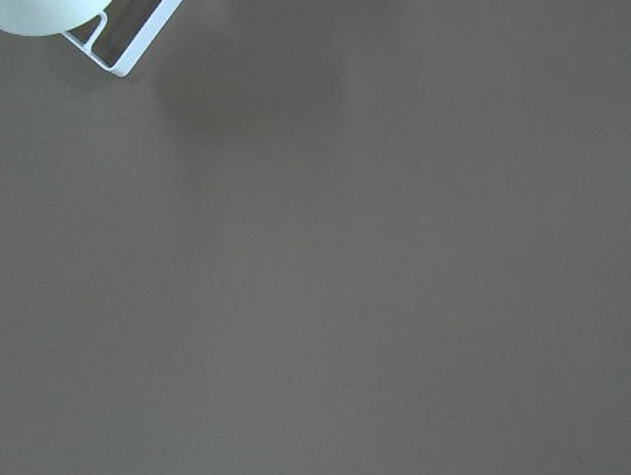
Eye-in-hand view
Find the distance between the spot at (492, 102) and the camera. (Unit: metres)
0.350 m
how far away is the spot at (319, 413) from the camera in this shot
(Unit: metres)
0.367 m
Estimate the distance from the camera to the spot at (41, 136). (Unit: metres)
0.426 m
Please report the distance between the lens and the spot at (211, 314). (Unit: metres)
0.388 m
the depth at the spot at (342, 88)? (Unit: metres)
0.374 m
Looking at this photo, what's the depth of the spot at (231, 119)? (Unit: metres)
0.392 m
